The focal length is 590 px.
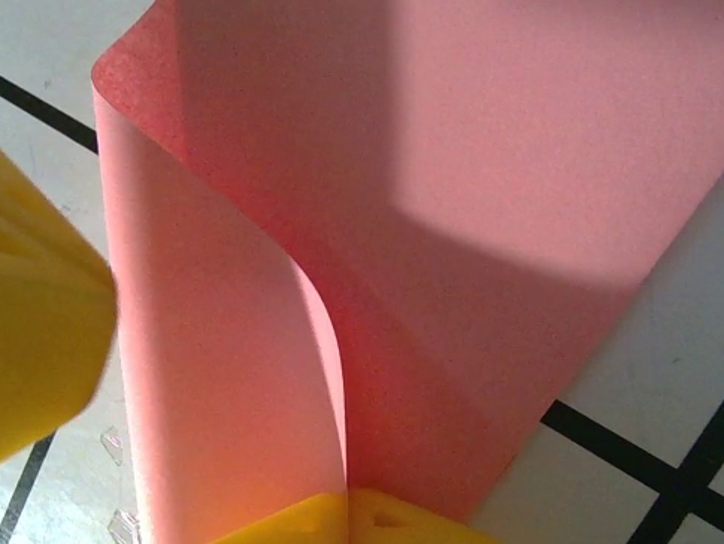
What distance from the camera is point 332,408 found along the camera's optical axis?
9.4cm

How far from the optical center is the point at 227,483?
0.326ft

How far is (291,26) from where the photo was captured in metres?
0.103

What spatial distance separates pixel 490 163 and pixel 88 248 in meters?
0.057

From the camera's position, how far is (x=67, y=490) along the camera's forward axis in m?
0.115

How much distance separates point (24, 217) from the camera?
6.0 cm

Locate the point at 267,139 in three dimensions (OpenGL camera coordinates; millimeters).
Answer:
(-16, 23, -102)

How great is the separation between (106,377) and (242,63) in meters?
0.065

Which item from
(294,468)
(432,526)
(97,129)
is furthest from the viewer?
(97,129)

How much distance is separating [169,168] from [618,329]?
0.263 feet

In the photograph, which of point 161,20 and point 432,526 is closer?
point 432,526

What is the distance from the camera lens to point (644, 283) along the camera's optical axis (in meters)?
0.081

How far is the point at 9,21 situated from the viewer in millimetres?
129

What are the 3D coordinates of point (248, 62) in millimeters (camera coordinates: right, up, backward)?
(-20, 37, -105)

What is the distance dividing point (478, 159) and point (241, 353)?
0.050m

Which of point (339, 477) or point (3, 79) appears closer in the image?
point (339, 477)

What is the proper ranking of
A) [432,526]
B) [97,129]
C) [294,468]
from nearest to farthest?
[432,526] → [294,468] → [97,129]

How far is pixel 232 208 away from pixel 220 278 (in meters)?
0.012

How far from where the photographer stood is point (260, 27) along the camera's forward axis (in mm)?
105

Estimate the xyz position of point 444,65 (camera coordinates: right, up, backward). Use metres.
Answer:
(0.012, 0.032, -0.093)

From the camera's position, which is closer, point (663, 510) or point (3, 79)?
point (663, 510)

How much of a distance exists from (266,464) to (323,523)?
24 mm

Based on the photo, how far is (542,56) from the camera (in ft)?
0.289
